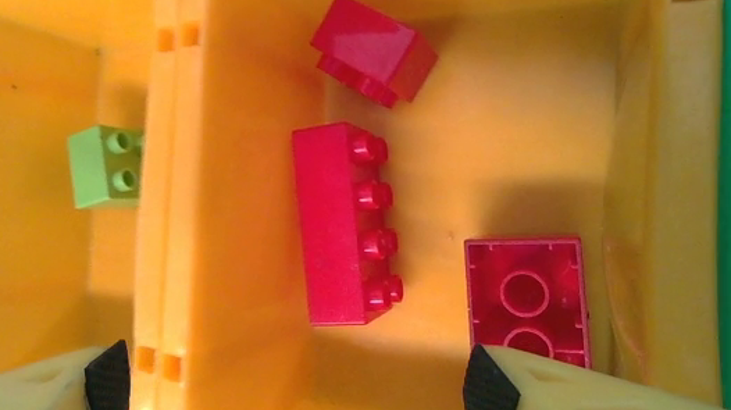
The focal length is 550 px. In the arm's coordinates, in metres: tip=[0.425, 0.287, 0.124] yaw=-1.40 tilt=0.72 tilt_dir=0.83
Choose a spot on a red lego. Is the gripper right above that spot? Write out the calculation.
Red lego: pixel (349, 245)
Where the gripper would land: (441, 299)
Offset right in the image ~ -0.020 m
Offset up in the image ~ 0.019 m
Image right, in the arm's axes = (cos(yaw), sin(yaw)) = (cos(-1.40), sin(-1.40)) = (0.170, -0.985)
Image up, in the arm's axes = (-sin(yaw), cos(yaw)) = (0.985, 0.170)
Move = offset right * image right + offset up * image up = -0.020 * (0.170, -0.985) + 0.019 * (0.985, 0.170) = (0.015, 0.023) m
Target = tip + move = (0.425, 0.287) + (0.015, 0.023) = (0.440, 0.310) m
Distance to move = sqrt(0.015**2 + 0.023**2) = 0.027 m
Lined up (within 0.02 m)? 0.027 >= 0.02, so no
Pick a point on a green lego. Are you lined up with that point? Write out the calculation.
Green lego: pixel (104, 152)
Where the gripper would land: (441, 299)
Offset right in the image ~ -0.124 m
Offset up in the image ~ 0.055 m
Image right, in the arm's axes = (cos(yaw), sin(yaw)) = (cos(-1.40), sin(-1.40)) = (0.170, -0.985)
Image up, in the arm's axes = (-sin(yaw), cos(yaw)) = (0.985, 0.170)
Move = offset right * image right + offset up * image up = -0.124 * (0.170, -0.985) + 0.055 * (0.985, 0.170) = (0.033, 0.131) m
Target = tip + move = (0.425, 0.287) + (0.033, 0.131) = (0.458, 0.418) m
Distance to move = sqrt(0.033**2 + 0.131**2) = 0.135 m
Lined up (within 0.02 m)? 0.135 >= 0.02, so no
